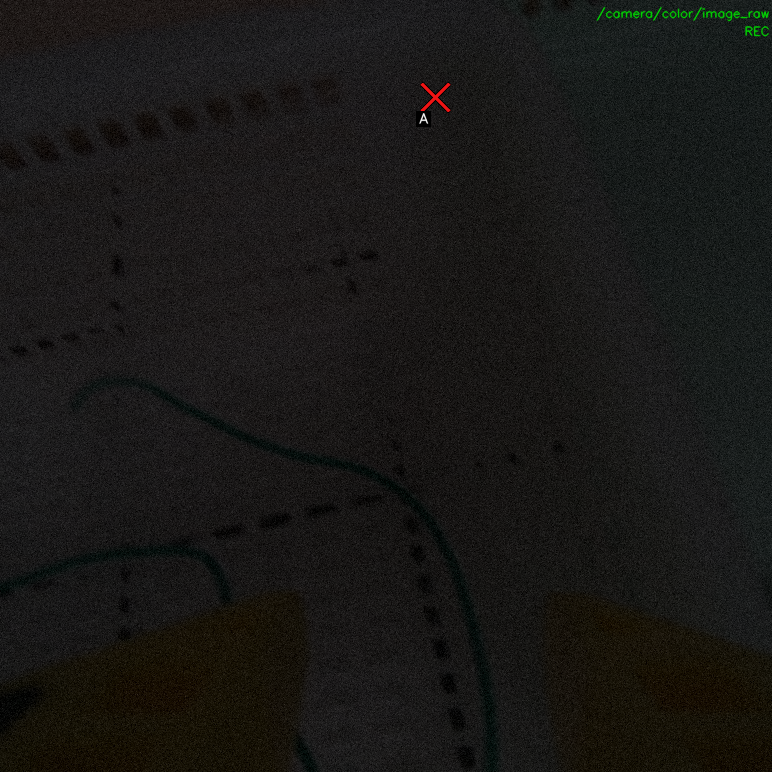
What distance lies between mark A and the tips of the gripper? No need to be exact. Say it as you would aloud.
Fourteen centimetres.

